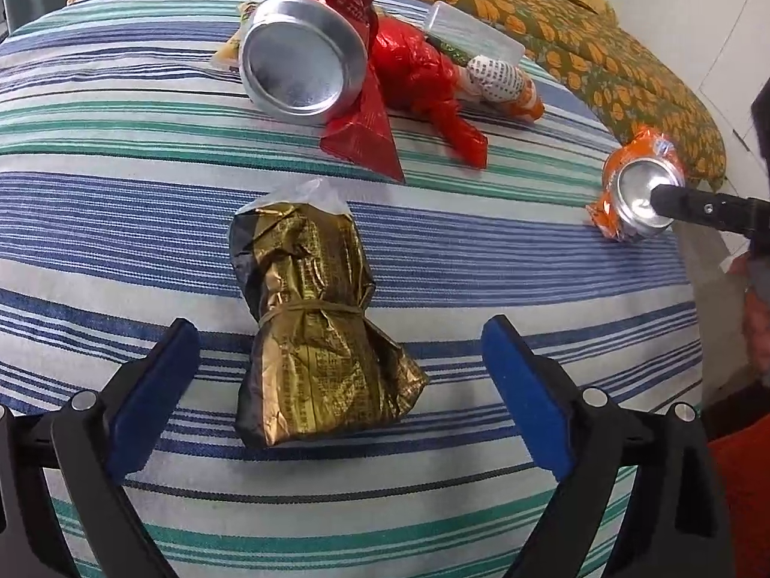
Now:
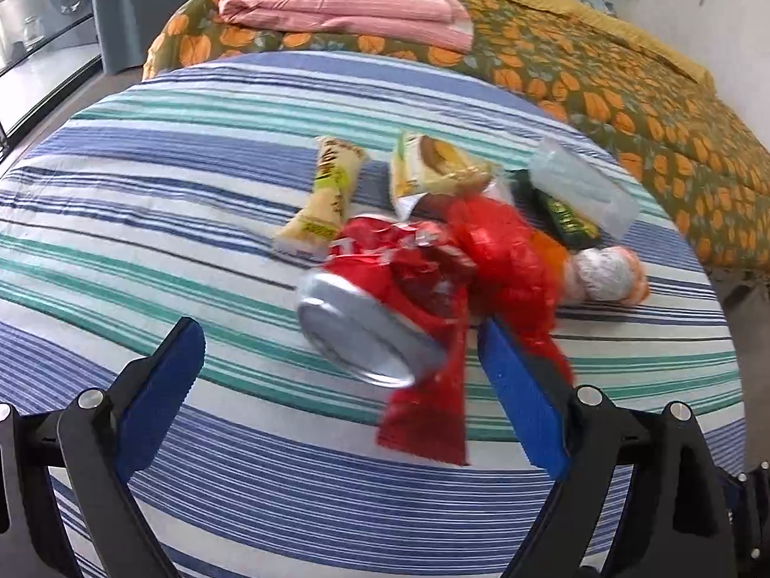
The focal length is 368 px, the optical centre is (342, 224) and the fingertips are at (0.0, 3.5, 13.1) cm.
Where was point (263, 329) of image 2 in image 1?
[206, 119]
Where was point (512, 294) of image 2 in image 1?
[416, 76]
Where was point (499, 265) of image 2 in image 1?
[401, 54]
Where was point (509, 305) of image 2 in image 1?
[415, 86]
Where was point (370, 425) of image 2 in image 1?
[309, 173]
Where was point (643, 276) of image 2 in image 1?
[534, 90]
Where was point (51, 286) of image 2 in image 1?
[4, 136]
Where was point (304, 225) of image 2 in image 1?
[237, 45]
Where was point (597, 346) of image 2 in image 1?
[503, 140]
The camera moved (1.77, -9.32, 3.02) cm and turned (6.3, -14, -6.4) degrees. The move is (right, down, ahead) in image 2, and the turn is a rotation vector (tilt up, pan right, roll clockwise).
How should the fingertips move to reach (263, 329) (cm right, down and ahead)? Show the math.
Match in image 1: (206, 119)
Lens distortion: too large to triangulate
Estimated depth ≈ 17.4 cm
Right of the camera ≈ -3.9 cm
Down from the camera ≈ 5.2 cm
From the fingertips = (right, down, depth) - fingertips = (-3.9, 5.2, 17.4) - (0.0, 3.5, 13.1) = (-3.9, 1.7, 4.3) cm
Would the fingertips close on that exact spot? no
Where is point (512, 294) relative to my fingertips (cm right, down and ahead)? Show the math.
Match in image 1: (416, 76)
Lens distortion: too large to triangulate
Estimated depth ≈ 16.1 cm
Right of the camera ≈ 8.2 cm
Down from the camera ≈ 3.3 cm
From the fingertips = (right, down, depth) - fingertips = (8.2, 3.3, 16.1) - (0.0, 3.5, 13.1) = (8.2, -0.2, 3.0) cm
Would the fingertips close on that exact spot? no
